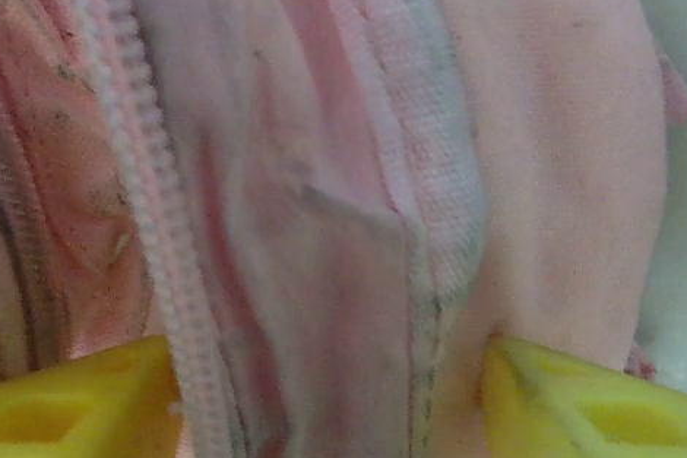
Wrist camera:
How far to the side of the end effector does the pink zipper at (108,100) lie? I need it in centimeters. Left 2.6 cm.
